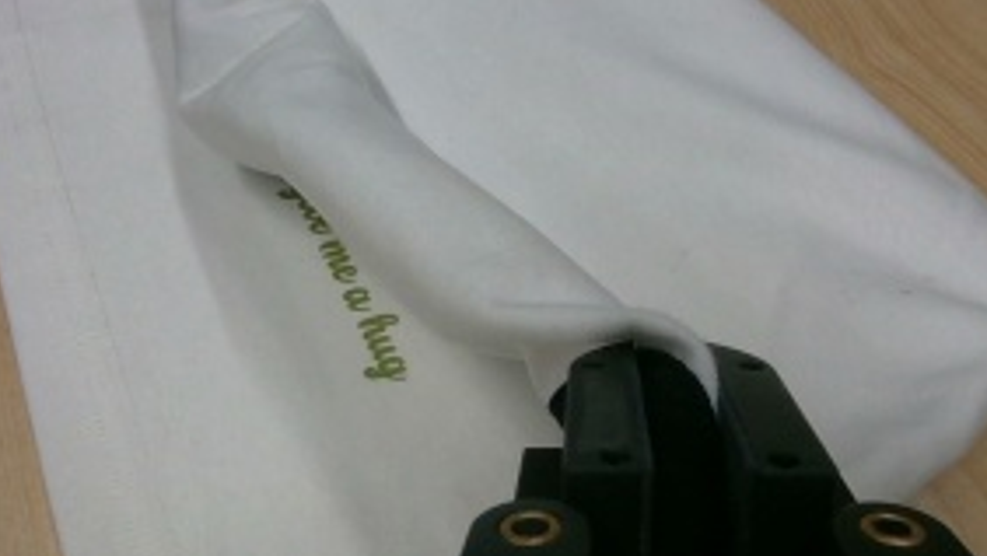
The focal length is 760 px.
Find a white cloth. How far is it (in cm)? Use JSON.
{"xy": [281, 431], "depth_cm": 15.8}
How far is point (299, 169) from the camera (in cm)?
15.7
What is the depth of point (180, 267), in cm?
17.8
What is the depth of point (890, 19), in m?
0.242
